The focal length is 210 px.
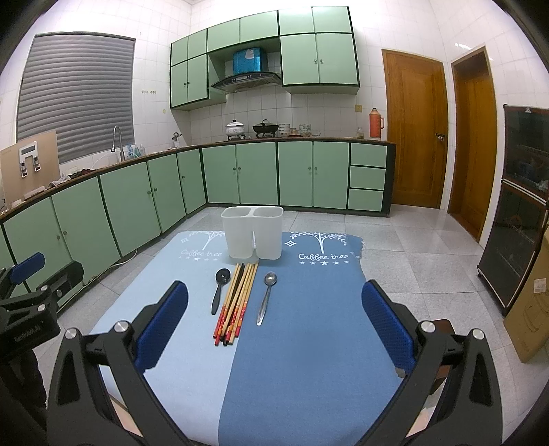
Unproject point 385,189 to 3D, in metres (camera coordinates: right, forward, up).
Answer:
(1.114, 1.887, 0.347)

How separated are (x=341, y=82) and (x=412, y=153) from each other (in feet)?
4.10

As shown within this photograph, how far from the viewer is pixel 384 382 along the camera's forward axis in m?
0.21

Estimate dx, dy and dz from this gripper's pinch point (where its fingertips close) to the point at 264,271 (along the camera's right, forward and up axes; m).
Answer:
(-0.027, 0.367, -0.077)

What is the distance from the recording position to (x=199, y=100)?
2135mm

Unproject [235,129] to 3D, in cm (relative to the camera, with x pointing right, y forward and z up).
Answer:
(-46.1, 227.9, 112.5)

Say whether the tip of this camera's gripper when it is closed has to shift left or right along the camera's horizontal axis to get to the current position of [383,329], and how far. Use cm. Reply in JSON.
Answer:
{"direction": "right", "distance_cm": 5.0}

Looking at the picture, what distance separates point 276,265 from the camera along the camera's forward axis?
0.52 metres

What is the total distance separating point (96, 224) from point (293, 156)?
1869mm

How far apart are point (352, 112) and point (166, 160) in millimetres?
2120

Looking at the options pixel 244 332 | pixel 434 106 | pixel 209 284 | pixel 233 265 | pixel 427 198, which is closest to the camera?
pixel 244 332

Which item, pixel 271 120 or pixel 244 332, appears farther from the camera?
pixel 271 120

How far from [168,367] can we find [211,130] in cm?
298.5

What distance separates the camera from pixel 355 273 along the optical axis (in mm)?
468

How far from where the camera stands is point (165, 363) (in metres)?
0.26

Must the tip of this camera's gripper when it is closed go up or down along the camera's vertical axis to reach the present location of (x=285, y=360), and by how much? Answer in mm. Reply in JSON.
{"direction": "down", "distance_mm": 175}

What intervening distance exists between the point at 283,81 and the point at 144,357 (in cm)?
232.6

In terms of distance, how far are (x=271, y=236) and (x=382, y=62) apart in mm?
2656

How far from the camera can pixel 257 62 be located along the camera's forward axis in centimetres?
190.0

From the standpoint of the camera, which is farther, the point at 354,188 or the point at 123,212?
the point at 354,188

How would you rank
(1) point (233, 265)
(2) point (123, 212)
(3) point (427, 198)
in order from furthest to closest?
(3) point (427, 198) → (2) point (123, 212) → (1) point (233, 265)

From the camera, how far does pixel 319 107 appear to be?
7.230 ft

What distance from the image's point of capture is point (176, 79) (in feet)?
6.74

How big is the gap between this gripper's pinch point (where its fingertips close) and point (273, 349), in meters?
0.24

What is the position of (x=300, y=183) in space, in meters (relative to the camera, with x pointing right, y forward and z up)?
(0.262, 2.133, 0.423)

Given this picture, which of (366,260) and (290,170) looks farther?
(290,170)

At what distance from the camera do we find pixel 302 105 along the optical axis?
2.25 meters
